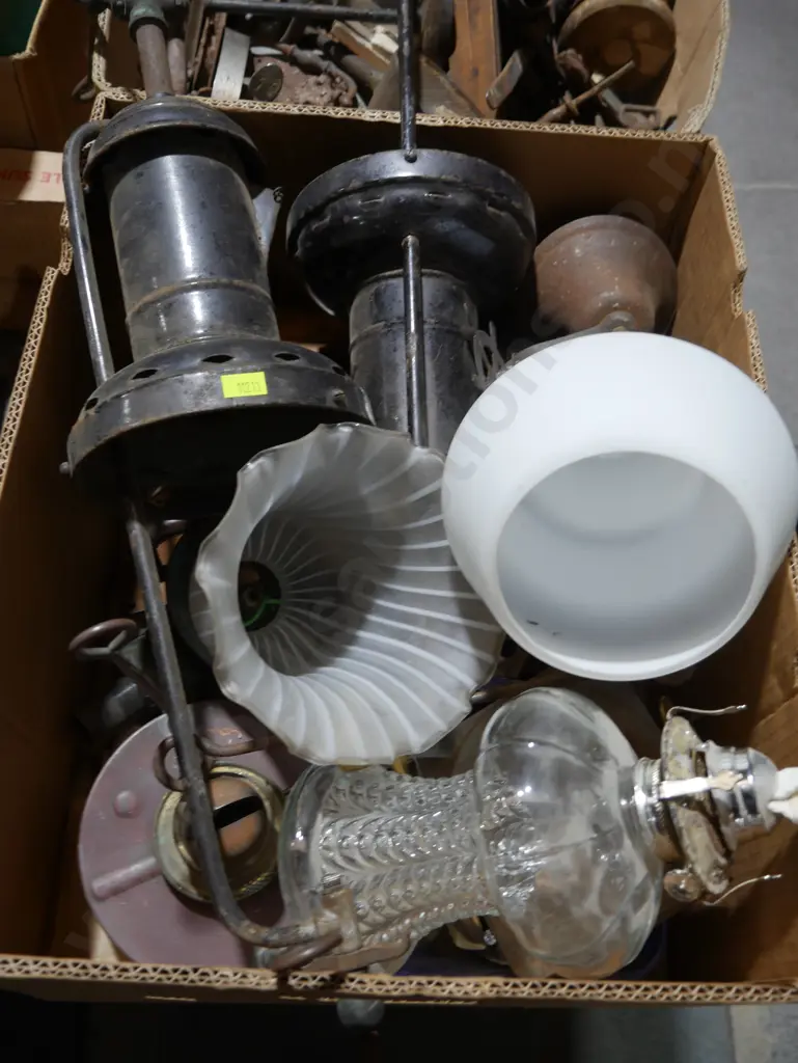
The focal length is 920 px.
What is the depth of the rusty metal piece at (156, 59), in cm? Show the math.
Edges: (146, 21), (160, 96)
Physical size ~ 5.1 cm
Size in the image = sqrt((160 - 146)**2 + (96 - 21)**2) = 76 px
Depth = focal length * physical size / size in the image = 920 * 5.1 / 76 = 61.7 cm
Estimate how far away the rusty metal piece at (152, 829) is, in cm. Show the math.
Edges: (199, 703), (197, 966)
Physical size ~ 14.4 cm
Size in the image = sqrt((199 - 197)**2 + (966 - 703)**2) = 263 px
Depth = focal length * physical size / size in the image = 920 * 14.4 / 263 = 50.4 cm
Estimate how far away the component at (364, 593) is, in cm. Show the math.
Edges: (345, 424), (345, 765)
Physical size ~ 18.1 cm
Size in the image = 765 - 424 = 341 px
Depth = focal length * physical size / size in the image = 920 * 18.1 / 341 = 48.8 cm
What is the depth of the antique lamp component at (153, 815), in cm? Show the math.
Edges: (201, 703), (201, 967)
Physical size ~ 14.5 cm
Size in the image = 967 - 703 = 264 px
Depth = focal length * physical size / size in the image = 920 * 14.5 / 264 = 50.5 cm
